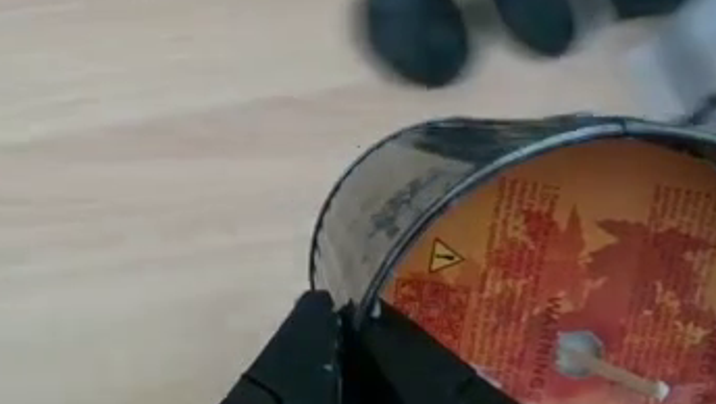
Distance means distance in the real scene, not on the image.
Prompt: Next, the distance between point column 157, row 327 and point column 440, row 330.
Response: The direct distance between point column 157, row 327 and point column 440, row 330 works out to 17.2cm.

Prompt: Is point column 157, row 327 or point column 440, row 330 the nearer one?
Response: Between point column 157, row 327 and point column 440, row 330, the lens is nearest to point column 440, row 330.

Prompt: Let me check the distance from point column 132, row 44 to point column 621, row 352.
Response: Point column 132, row 44 and point column 621, row 352 sit about 24.1cm from each other.

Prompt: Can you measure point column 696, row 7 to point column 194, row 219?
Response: Point column 696, row 7 and point column 194, row 219 sit about 46.3cm from each other.

